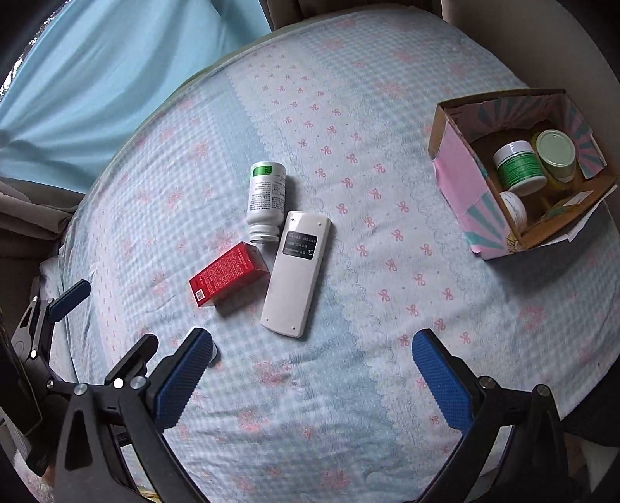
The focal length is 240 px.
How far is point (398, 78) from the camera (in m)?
0.29
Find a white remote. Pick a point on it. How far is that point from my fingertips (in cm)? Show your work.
Where the fingertips would meet: pixel (312, 330), depth ≈ 12.9 cm
White remote: pixel (304, 235), depth ≈ 29.1 cm
Forward = object depth - fingertip depth = 29.1 - 12.9 = 16.2 cm
Right of the fingertips ≈ -0.8 cm
Down from the fingertips ≈ -7.3 cm
Total distance = √(forward² + right² + down²) = √(16.2² + (-0.8)² + (-7.3)²) = 17.8 cm
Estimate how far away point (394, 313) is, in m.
0.27
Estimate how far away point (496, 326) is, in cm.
22.1
